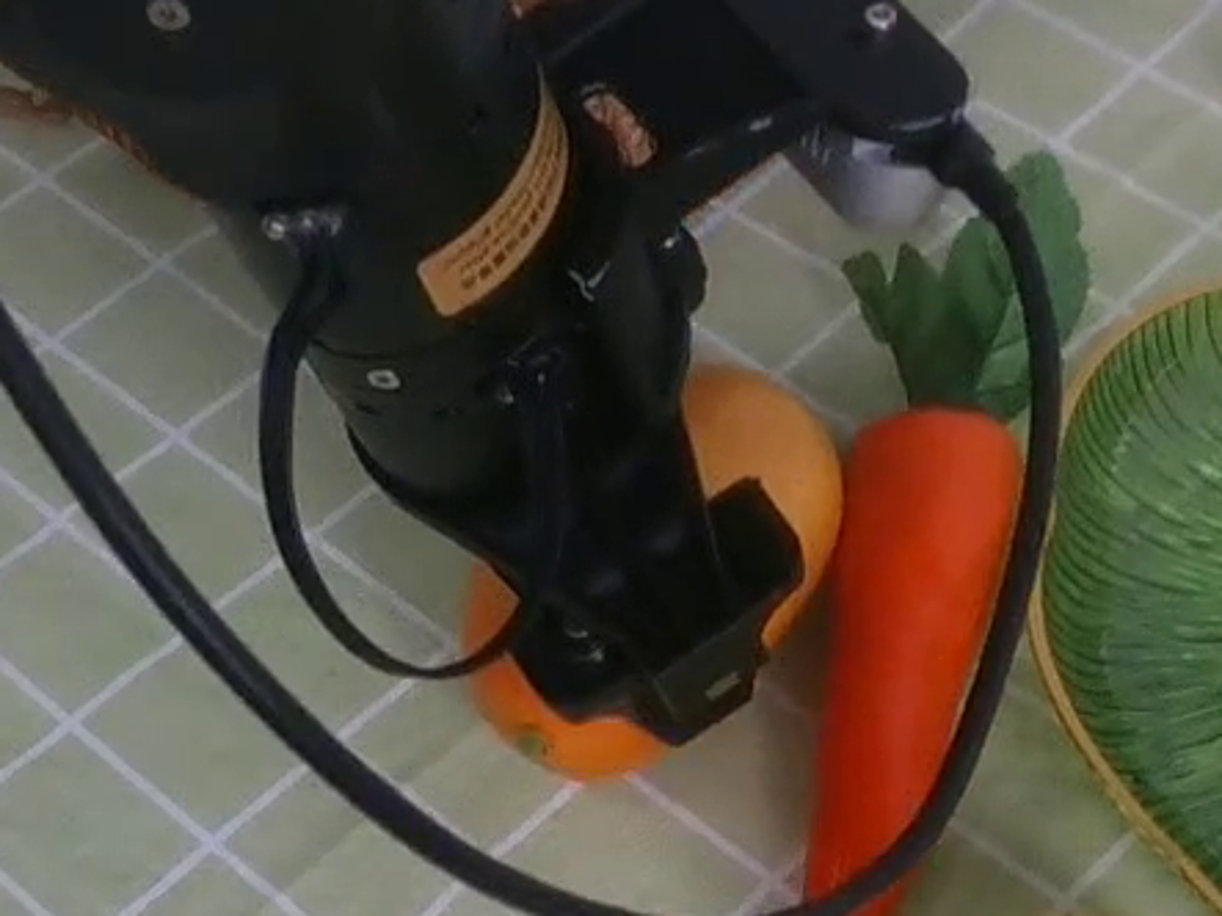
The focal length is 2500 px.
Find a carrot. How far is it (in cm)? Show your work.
Pixel: (914, 569)
Edge pixels: (827, 639), (971, 667)
Size in pixels = √((971 − 827)² + (667 − 639)²) = 147 px
Real size ≈ 3.1 cm
Distance = focal length × real size ÷ size in pixels = 2500 × 3.1 ÷ 147 = 52.7 cm
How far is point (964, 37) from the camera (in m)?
0.710
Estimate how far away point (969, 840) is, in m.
0.553
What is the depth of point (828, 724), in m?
0.546
